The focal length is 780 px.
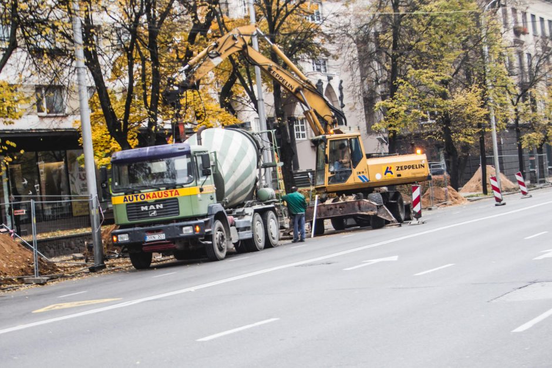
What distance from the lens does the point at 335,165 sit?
26.3 meters

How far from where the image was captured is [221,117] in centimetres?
3025

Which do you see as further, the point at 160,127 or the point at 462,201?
the point at 462,201

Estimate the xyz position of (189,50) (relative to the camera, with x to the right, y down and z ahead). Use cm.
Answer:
(-288, -448, 2622)

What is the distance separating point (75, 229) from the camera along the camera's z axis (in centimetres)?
2231

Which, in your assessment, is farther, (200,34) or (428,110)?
(428,110)

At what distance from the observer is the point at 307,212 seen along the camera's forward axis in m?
25.9

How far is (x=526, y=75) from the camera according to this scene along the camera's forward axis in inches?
2219

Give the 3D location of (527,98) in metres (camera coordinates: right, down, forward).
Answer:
(18.75, -6.41, 58.50)

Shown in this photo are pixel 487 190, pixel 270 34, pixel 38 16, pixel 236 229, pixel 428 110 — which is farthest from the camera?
pixel 487 190

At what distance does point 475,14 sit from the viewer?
41.3 meters

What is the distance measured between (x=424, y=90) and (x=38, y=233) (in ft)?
91.9

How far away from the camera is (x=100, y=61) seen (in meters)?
29.0

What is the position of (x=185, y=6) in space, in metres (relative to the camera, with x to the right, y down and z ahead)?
(-2.71, -5.34, 23.58)

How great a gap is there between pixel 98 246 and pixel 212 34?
1390 cm

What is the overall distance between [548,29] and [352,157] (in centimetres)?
5435

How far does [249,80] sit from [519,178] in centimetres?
1497

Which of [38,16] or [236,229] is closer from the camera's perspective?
[38,16]

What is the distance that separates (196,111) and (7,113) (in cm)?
852

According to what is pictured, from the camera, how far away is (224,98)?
33.9m

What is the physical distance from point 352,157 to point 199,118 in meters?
6.64

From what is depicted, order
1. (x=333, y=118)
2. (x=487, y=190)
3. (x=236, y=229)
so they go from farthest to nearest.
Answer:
(x=487, y=190) → (x=333, y=118) → (x=236, y=229)

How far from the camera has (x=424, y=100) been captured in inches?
1561
